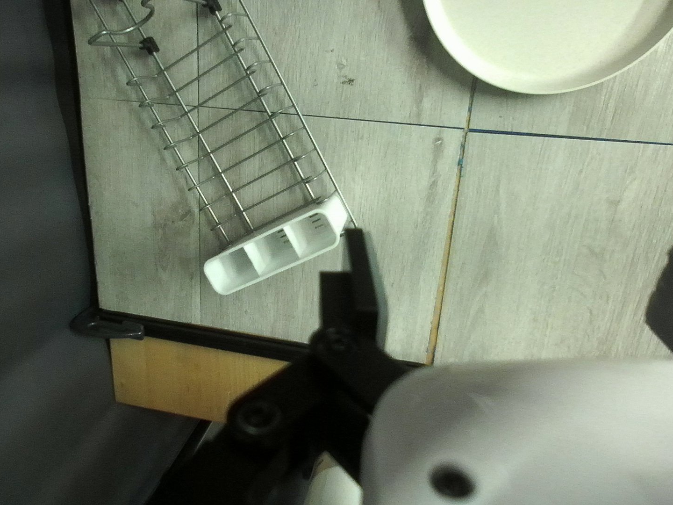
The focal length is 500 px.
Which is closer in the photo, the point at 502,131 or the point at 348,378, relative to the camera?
the point at 348,378

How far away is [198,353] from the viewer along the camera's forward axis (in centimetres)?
71.2

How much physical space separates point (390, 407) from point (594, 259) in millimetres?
573

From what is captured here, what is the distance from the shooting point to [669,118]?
0.520 m

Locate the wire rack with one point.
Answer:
[220, 169]

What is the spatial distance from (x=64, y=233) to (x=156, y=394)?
0.276 metres

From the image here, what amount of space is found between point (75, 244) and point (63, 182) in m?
0.085

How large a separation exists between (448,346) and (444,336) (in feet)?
0.046

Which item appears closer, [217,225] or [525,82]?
[525,82]

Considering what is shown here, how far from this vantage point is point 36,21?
1.895ft

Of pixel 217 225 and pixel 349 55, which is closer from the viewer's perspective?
pixel 349 55

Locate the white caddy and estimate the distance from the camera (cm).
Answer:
[274, 251], 54.9 cm

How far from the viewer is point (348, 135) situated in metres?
0.575

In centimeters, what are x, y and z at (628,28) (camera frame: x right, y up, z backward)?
(27.8, 21.4, -49.6)

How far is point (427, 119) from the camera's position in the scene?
1.825ft

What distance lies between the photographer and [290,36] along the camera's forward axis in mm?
549

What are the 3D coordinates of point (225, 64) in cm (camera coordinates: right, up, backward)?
(-12.7, 21.4, -56.8)

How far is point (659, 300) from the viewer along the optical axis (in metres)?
0.153

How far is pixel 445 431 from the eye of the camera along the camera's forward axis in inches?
2.84
